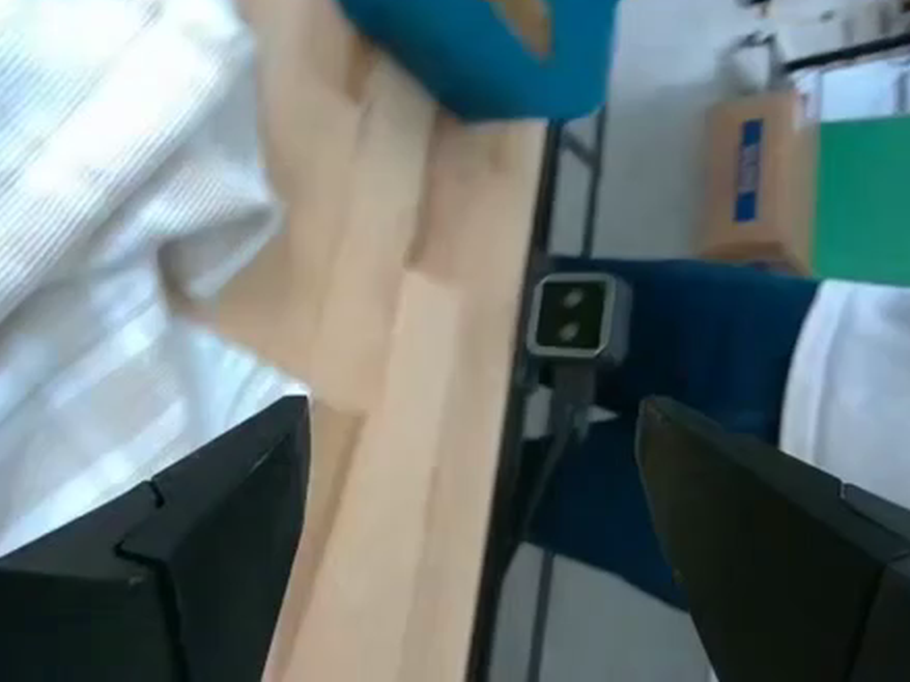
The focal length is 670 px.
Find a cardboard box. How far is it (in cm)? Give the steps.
Position in the image: (757, 229)
Endpoints: (707, 178), (813, 184)
Size in pixels = sqrt((813 - 707)**2 + (184 - 178)**2) = 106 px
Real size ~ 47.3 cm
Depth = focal length * real size / size in pixels = 670 * 47.3 / 106 = 299.0 cm
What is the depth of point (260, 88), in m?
0.255
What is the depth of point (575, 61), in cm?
33.0
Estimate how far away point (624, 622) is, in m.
2.429
